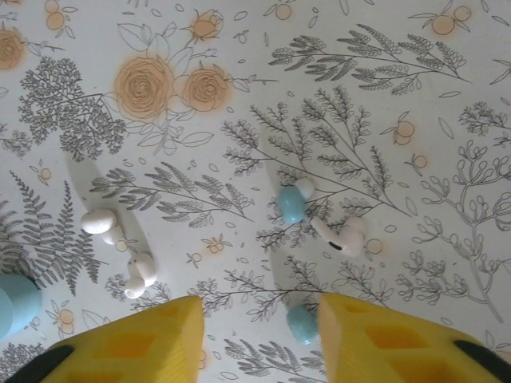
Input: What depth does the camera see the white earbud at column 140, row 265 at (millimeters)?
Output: Depth: 191 millimeters.
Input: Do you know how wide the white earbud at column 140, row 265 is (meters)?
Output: About 0.016 meters.
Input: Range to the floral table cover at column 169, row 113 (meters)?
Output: About 0.197 meters.
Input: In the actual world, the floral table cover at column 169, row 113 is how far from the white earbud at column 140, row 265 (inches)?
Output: roughly 3.8 inches
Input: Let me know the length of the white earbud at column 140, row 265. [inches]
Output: close to 1.0 inches
